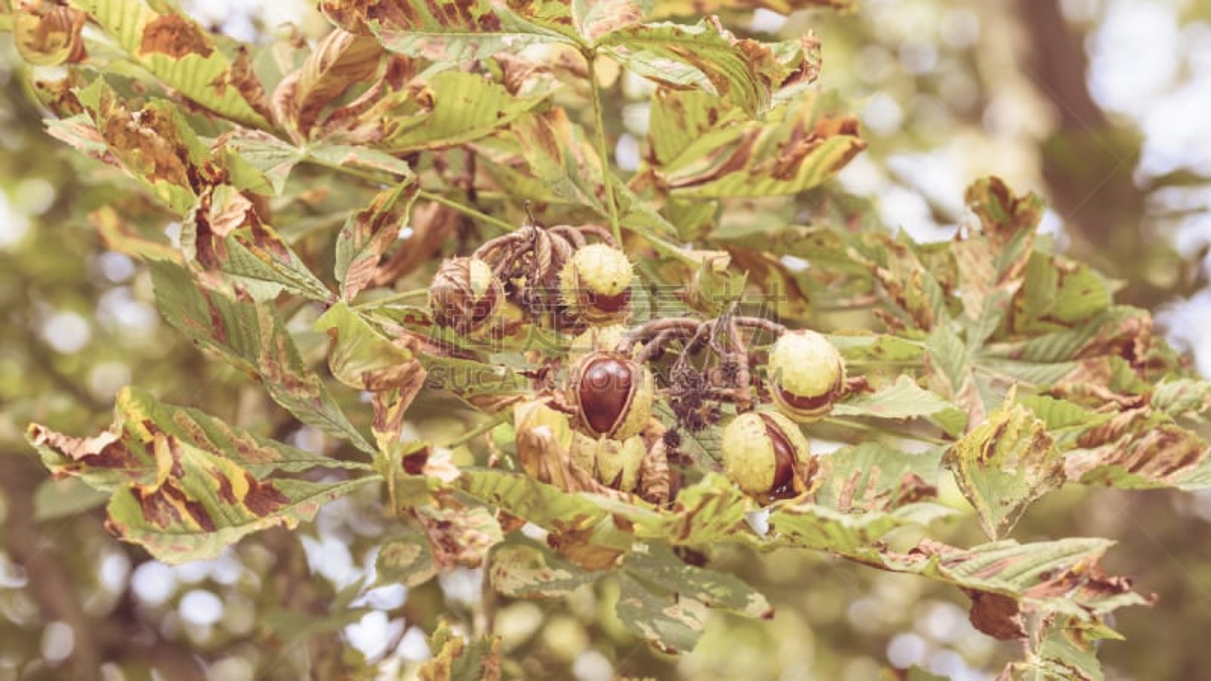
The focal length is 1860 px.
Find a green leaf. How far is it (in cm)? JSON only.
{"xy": [188, 477], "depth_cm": 92.1}
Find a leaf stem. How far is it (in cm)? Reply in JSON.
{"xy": [603, 147], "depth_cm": 104.7}
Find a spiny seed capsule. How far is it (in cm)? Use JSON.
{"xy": [806, 376], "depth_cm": 96.6}
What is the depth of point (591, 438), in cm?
96.2
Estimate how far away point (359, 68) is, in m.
1.13
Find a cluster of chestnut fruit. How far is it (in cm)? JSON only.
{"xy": [624, 368], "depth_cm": 94.3}
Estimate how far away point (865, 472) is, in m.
1.05
